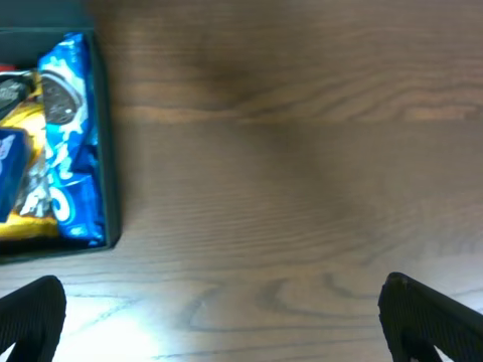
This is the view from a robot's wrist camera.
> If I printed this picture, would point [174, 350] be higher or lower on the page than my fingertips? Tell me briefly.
Point [174, 350] is lower in the picture.
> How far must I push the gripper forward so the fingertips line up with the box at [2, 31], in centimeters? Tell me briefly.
20.1 cm.
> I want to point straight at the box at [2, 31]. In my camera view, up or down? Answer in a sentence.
Camera frame says up.
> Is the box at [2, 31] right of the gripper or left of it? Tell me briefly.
Left for the box at [2, 31].
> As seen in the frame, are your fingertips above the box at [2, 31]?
No.
